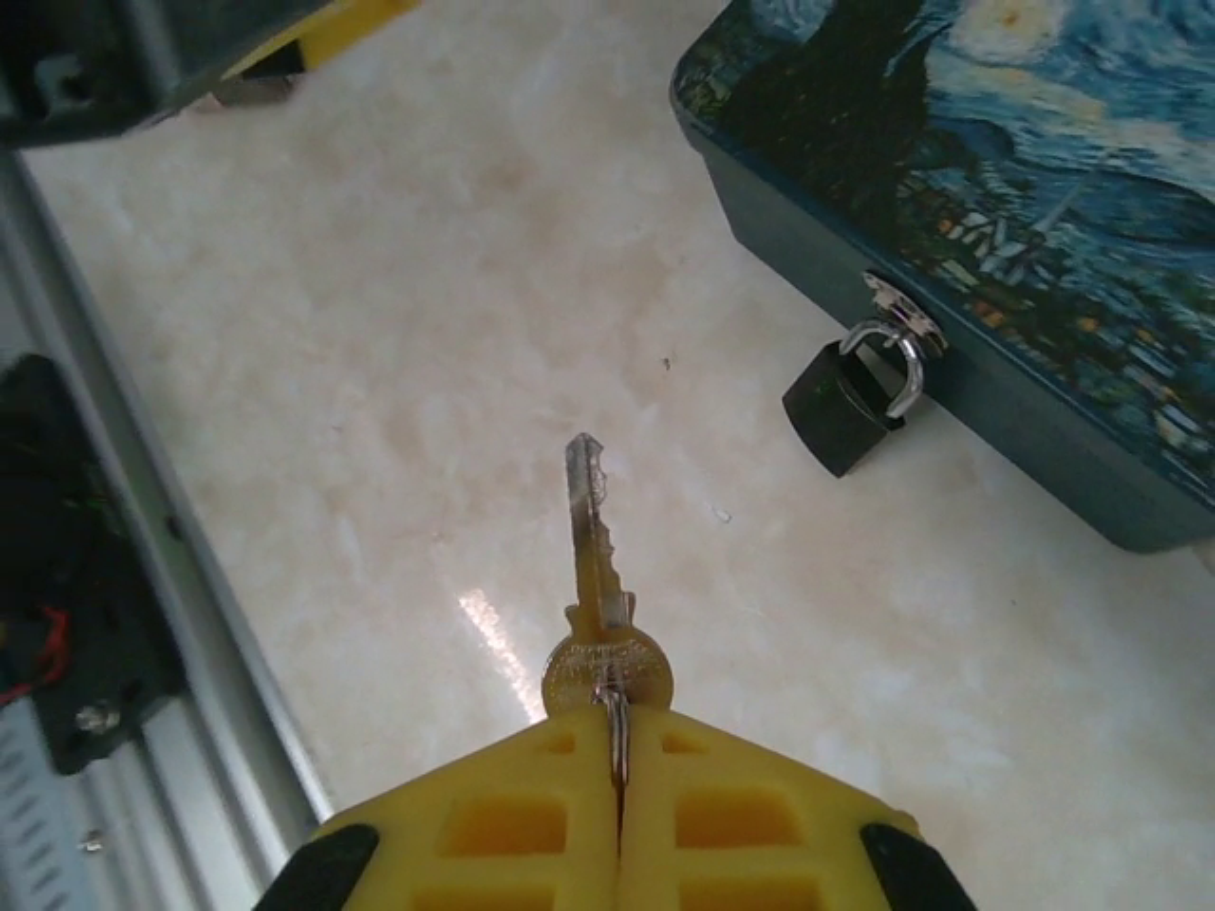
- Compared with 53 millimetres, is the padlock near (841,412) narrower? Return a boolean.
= true
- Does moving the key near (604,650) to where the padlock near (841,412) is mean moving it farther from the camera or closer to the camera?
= farther
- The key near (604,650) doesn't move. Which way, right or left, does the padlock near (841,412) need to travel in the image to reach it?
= left
